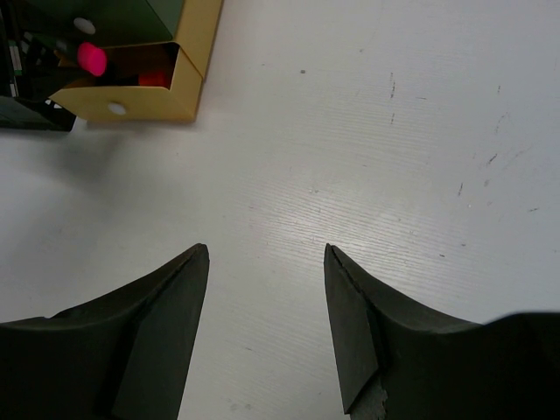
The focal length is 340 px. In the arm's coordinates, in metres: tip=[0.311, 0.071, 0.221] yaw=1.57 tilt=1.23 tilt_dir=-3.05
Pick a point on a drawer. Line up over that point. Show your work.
Drawer: pixel (123, 22)
Going straight down, the gripper lands at: (327, 297)
Offset right in the image ~ -0.193 m
Offset up in the image ~ 0.281 m
Image right, in the arm's axes = (cos(yaw), sin(yaw)) = (cos(1.57), sin(1.57)) = (0.001, 1.000)
Image up, in the arm's axes = (-sin(yaw), cos(yaw)) = (-1.000, 0.001)
Move = offset right * image right + offset up * image up = -0.193 * (0.001, 1.000) + 0.281 * (-1.000, 0.001) = (-0.281, -0.193) m
Target = tip + move = (0.311, 0.071) + (-0.281, -0.193) = (0.030, -0.122) m
Distance to move = sqrt((-0.281)**2 + (-0.193)**2) = 0.341 m
Lined up before moving (within 0.02 m)? 0.341 >= 0.02, so no
